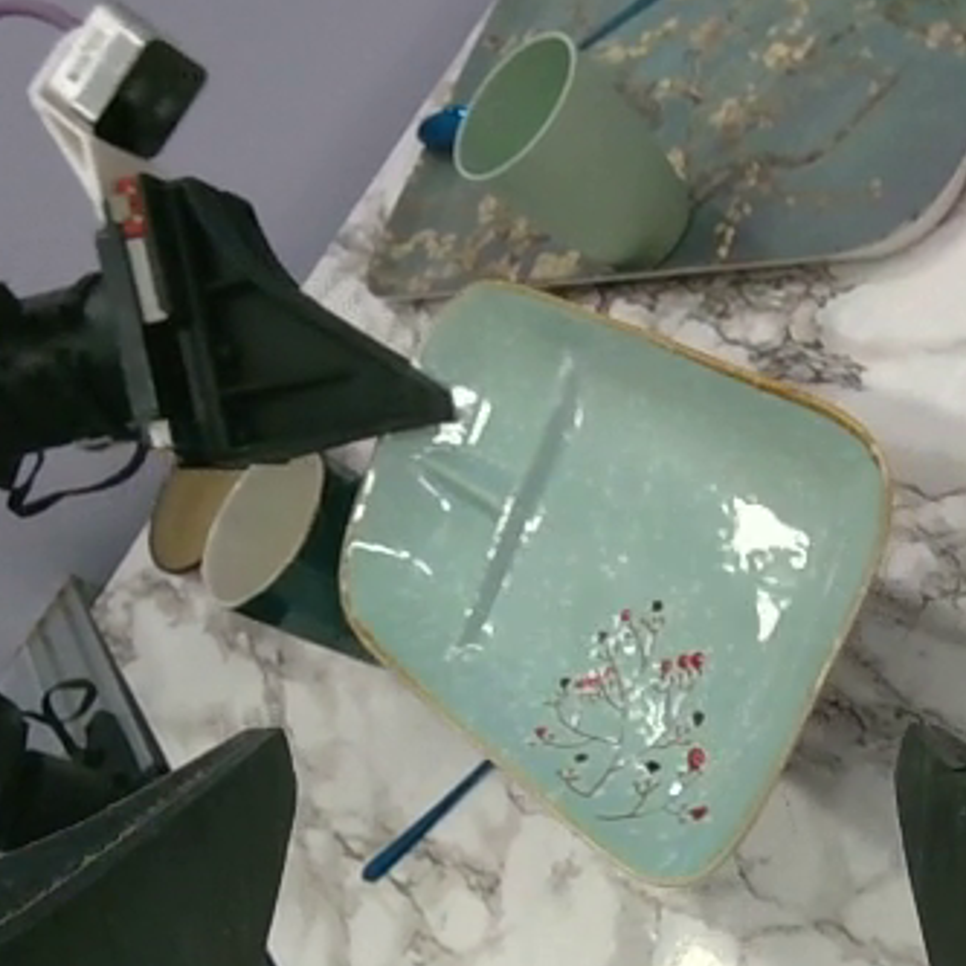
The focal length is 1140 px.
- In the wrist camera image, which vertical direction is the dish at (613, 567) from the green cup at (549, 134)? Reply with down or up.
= down
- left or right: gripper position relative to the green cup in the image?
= right
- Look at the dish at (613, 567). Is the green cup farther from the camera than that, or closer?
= farther
